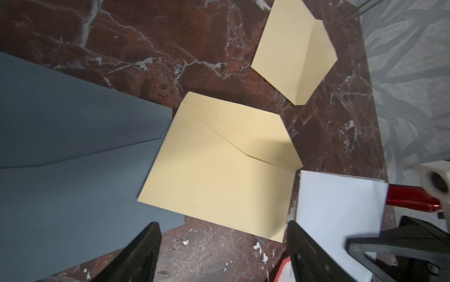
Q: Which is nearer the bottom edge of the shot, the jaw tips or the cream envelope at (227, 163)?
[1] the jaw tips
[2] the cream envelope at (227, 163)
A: 1
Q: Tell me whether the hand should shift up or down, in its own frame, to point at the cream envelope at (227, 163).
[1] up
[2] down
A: 2
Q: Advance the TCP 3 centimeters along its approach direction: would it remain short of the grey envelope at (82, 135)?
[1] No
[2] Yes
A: 2
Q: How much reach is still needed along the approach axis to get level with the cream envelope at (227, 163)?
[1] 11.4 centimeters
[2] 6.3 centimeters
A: 1
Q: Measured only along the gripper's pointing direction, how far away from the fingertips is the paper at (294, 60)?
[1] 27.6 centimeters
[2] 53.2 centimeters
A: 1
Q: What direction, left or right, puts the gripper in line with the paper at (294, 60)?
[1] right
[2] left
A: 1
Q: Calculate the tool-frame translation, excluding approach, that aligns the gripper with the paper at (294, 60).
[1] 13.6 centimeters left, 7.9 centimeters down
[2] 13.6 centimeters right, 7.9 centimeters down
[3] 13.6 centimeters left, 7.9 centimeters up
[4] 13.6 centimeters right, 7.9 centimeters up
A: 4
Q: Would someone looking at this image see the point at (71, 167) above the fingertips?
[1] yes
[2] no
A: 1
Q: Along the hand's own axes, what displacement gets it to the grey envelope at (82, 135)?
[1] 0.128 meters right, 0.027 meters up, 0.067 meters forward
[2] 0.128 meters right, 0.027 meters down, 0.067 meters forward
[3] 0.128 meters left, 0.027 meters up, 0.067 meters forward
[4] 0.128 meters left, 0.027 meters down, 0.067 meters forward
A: 3
